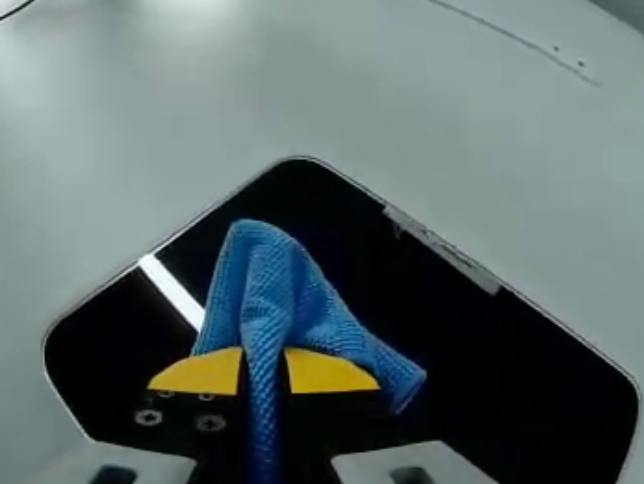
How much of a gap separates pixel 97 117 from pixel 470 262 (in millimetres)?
224

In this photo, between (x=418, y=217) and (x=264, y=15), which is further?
(x=264, y=15)

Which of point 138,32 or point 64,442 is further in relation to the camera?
point 138,32

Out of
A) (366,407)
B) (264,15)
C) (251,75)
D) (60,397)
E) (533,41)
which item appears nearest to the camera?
(366,407)

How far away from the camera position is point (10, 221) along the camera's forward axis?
0.486 ft

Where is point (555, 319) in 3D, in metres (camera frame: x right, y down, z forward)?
(0.112, 0.041, 0.159)

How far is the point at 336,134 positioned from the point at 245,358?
5.79 inches

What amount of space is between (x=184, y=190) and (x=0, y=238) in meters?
0.099

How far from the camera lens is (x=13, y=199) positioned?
0.156 meters

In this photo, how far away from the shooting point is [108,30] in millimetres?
271

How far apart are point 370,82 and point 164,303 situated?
200mm

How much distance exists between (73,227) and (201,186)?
6.6cm

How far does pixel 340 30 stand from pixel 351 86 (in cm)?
9.4

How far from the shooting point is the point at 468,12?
1.271 feet

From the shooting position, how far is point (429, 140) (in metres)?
0.224

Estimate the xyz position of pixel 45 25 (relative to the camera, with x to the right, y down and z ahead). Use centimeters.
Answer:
(-27.8, -21.8, 27.7)

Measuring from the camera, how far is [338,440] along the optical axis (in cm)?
7.3

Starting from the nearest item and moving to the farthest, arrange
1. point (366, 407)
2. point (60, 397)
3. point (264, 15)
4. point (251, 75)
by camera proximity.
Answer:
point (366, 407) → point (60, 397) → point (251, 75) → point (264, 15)

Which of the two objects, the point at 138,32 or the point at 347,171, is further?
the point at 138,32

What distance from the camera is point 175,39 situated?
26.6 cm

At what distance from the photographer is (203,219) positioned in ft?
0.544

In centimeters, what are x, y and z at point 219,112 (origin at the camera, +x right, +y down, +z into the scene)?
(-5.9, -7.7, 21.5)

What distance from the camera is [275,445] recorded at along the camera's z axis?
0.087 m
